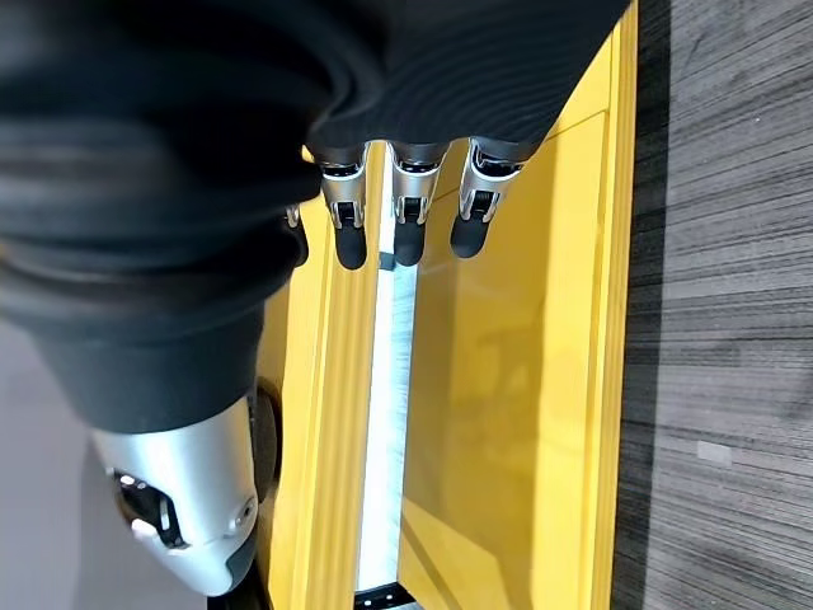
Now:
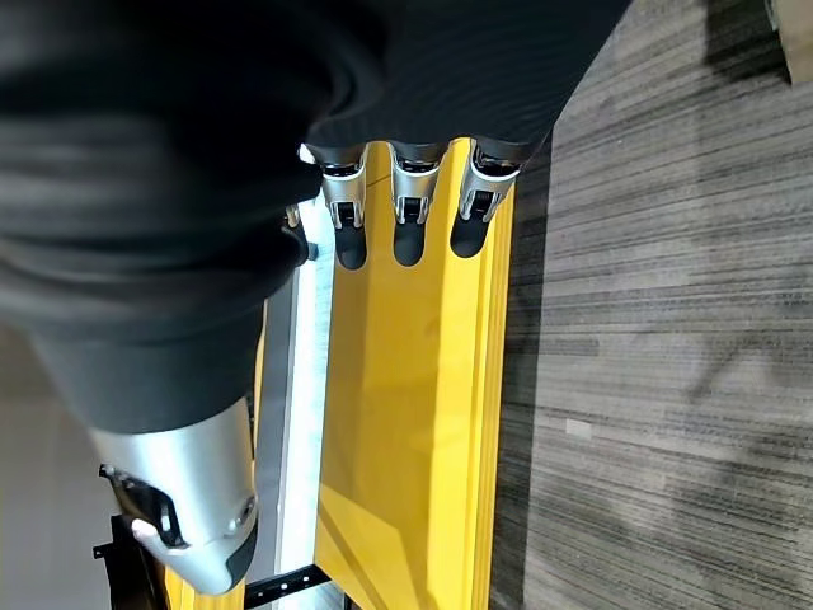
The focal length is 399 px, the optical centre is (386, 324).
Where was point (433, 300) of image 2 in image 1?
[535, 303]
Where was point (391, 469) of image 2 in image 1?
[486, 488]
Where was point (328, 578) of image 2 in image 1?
[412, 599]
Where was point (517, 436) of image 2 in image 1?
[633, 459]
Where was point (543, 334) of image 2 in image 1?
[664, 342]
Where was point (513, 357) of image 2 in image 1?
[628, 368]
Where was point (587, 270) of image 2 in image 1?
[721, 266]
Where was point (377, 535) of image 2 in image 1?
[470, 559]
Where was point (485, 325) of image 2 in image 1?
[603, 330]
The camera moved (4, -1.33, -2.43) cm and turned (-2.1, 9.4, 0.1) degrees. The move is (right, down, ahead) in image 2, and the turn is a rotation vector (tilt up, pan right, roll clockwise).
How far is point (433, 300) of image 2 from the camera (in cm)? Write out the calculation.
In image 1: (535, 303)
Lens distortion: small
With the camera's turn undone = (535, 303) rotated by (2.1, -9.4, -0.1) degrees = (464, 289)
Parallax in x = 464 − 433 = 31 px
Pixels from centre = 464 − 386 = 78 px
Depth = (focal length × move right − pixels from centre × move ahead) / parallax = (399 × 4 − 78 × (-2.43)) / 31 = (1596 − (-189.54)) / 31 = 1785.54 / 31 = 57.6 cm
